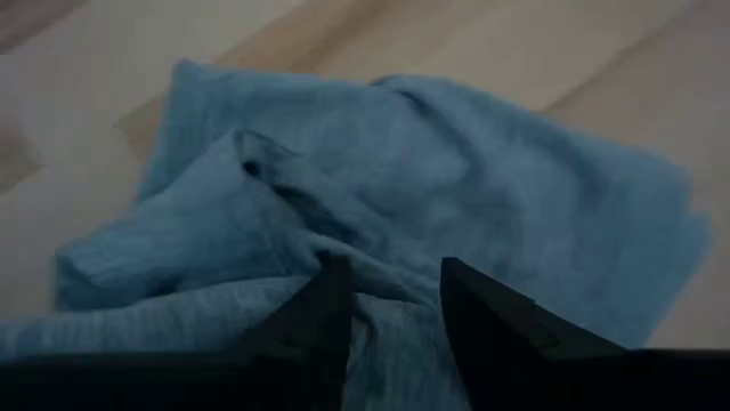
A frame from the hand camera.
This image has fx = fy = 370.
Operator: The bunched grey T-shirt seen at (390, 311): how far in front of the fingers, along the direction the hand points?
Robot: about 0.7 cm
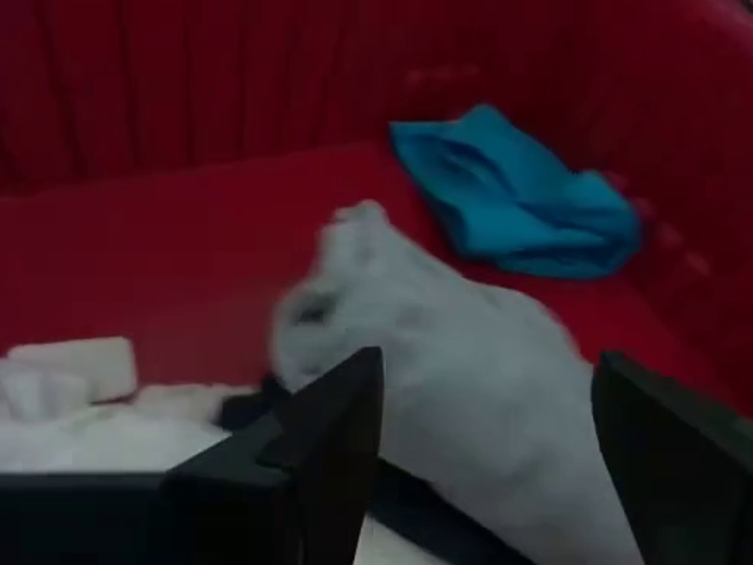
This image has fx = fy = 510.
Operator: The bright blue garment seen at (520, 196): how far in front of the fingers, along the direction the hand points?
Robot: about 28.6 cm
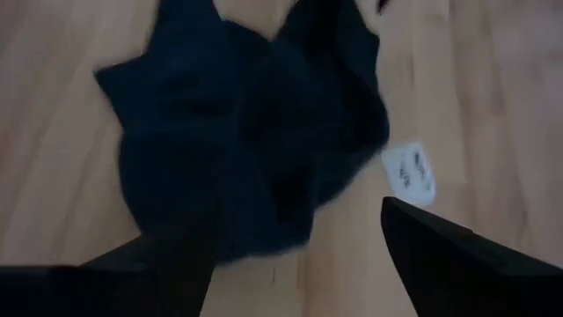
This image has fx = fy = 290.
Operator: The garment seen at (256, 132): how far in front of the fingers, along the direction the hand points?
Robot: about 11.7 cm
